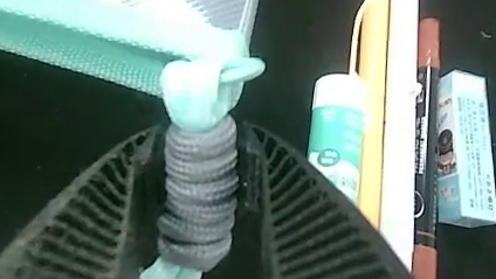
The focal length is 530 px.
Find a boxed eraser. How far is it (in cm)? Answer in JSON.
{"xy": [465, 160], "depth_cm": 20.7}
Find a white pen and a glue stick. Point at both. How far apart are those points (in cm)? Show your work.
White pen: pixel (401, 102), depth ≈ 21.5 cm
Glue stick: pixel (339, 131), depth ≈ 19.1 cm
Offset in the image plane ≈ 3.1 cm
Depth offset = 21.5 - 19.1 = 2.4 cm
Total distance = √(offset in the image plane² + depth offset²) = √(3.1² + 2.4²) = 3.9 cm
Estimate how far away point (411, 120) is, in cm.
21.3
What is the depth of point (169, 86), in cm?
11.3
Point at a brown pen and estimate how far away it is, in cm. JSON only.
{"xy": [428, 138], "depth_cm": 21.3}
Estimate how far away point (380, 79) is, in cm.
22.0
